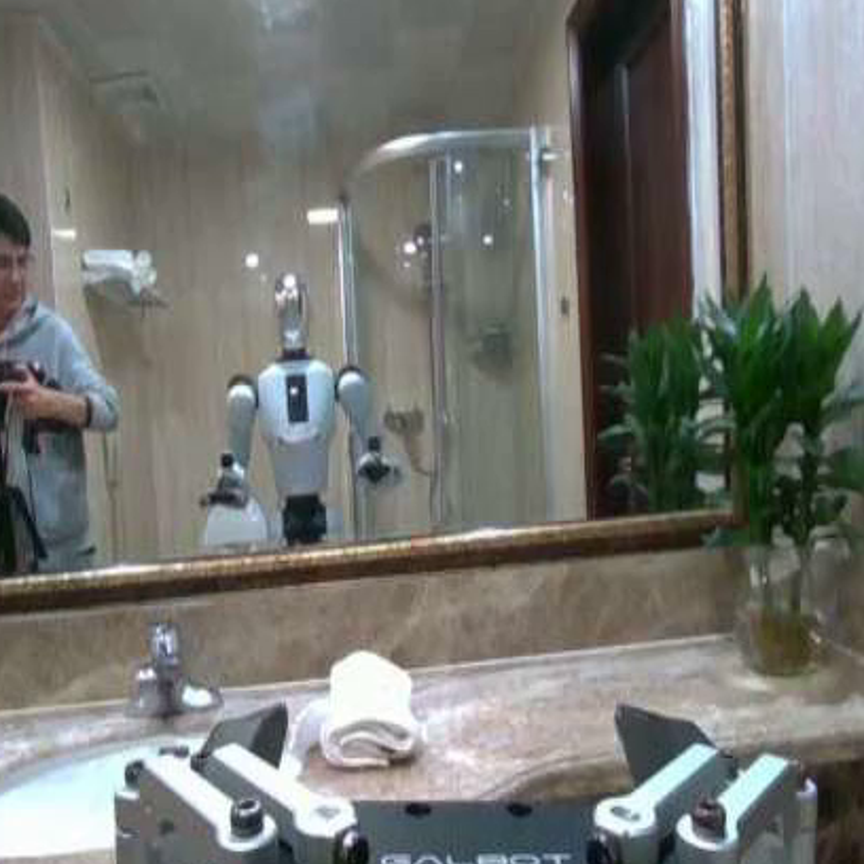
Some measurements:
In the real world, how wide is the white folded towel?
Maybe 11.2 cm.
What's the z-distance of the white folded towel from the camera?
About 84.8 cm from the camera.
Any idea how far the white folded towel is from the brown marble sink counter?
Straight line: 29.7 cm.
The brown marble sink counter — depth?
92.9 cm, roughly.
